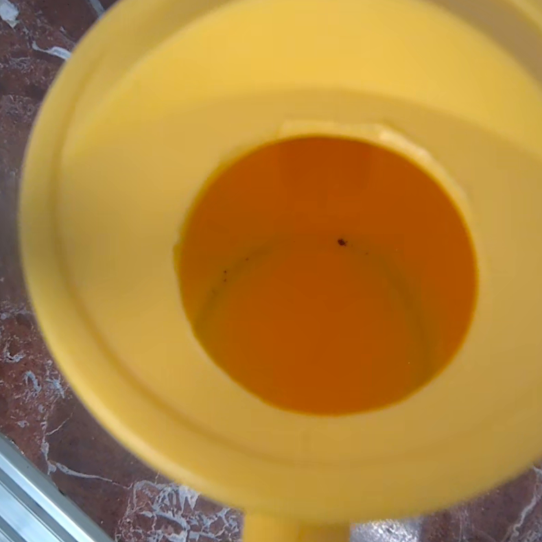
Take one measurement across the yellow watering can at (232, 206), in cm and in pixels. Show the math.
True size: about 8.5 cm
Opposite edges: (68, 61), (527, 467)
Apparent size = sqrt((527 - 68)^2 + (467 - 61)^2) = 613 px
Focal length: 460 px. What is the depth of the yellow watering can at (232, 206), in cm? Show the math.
Distance from the camera = focal length * true size / apparent size = 460 * 8.5 / 613 = 6.4 cm
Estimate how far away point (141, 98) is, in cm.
7.1
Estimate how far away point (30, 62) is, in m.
0.305
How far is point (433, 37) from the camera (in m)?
0.067
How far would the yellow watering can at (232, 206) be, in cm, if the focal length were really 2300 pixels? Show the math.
Distance from the camera = focal length * true size / apparent size = 2300 * 8.5 / 613 = 31.9 cm
